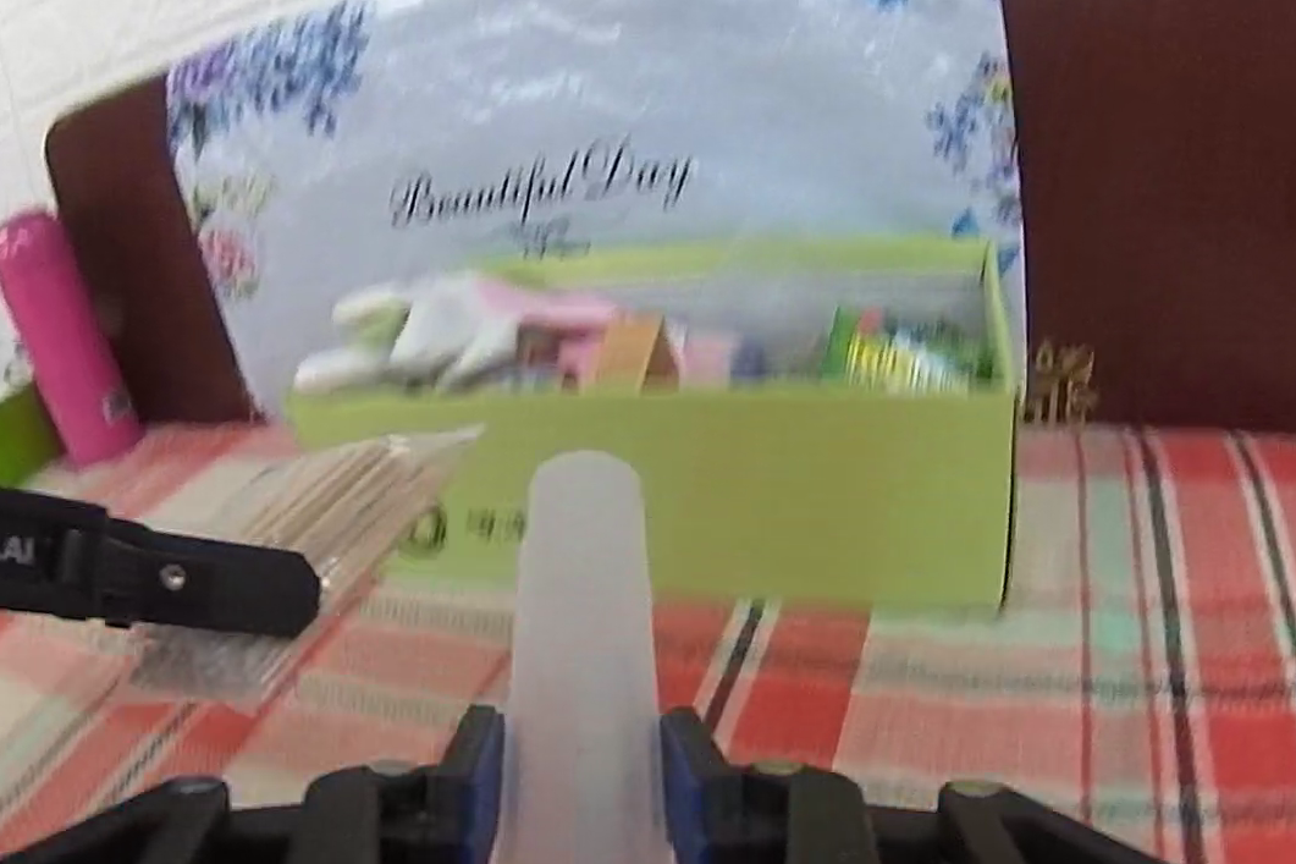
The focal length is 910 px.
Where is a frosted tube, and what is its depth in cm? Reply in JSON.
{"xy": [584, 845], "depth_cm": 12.1}
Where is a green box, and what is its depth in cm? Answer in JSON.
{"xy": [808, 491], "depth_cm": 29.1}
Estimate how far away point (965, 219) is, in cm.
37.4
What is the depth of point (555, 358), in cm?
36.9
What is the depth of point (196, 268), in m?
0.56
